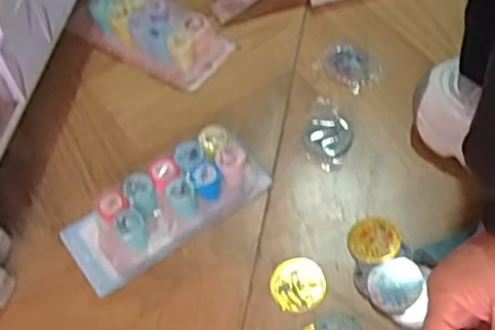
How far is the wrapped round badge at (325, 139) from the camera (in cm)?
62.8
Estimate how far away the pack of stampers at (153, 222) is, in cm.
57.6
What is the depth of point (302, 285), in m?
0.55
